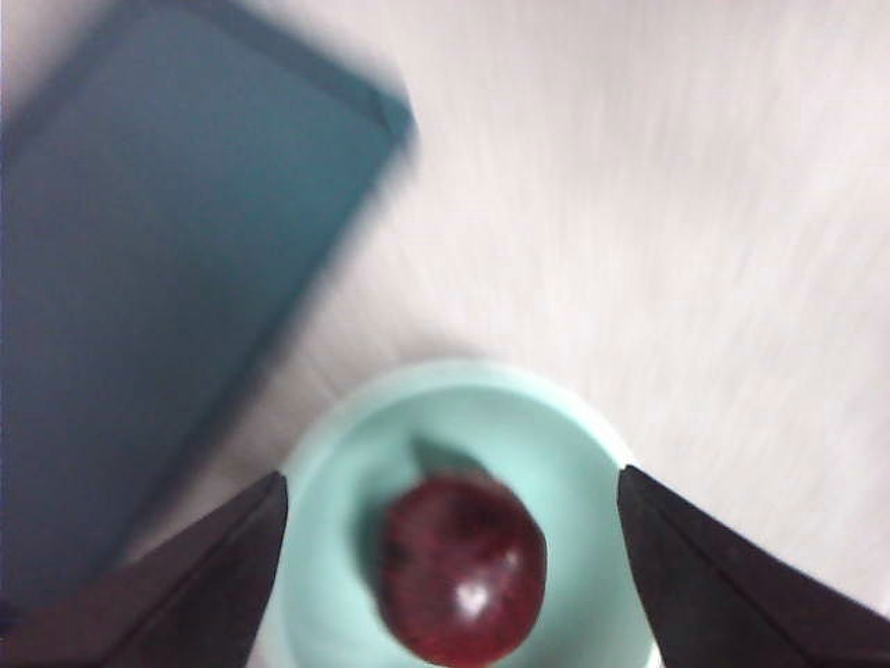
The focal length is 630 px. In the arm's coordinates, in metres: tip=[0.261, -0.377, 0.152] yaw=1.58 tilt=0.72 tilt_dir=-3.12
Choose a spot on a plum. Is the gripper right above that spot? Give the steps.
Plum: pixel (462, 568)
Spot straight below the gripper: (462, 518)
Offset right in the picture ≈ 0.000 m
Offset up in the picture ≈ -0.014 m
Picture right, in the arm's axes = (cos(yaw), sin(yaw)) = (cos(1.58), sin(1.58)) = (-0.009, 1.000)
Picture up, in the arm's axes = (-sin(yaw), cos(yaw)) = (-1.000, -0.009)
Move = offset right × picture right + offset up × picture up = 0.000 × (-0.009, 1.000) + (-0.014) × (-1.000, -0.009) = (0.014, 0.000) m
New position = tip + move = (0.261, -0.377) + (0.014, 0.000) = (0.275, -0.377) m
Length of the move = √(0.014² + 0.000²) = 0.014 m
Lined up (within 0.02 m)? 0.014 < 0.02, so yes
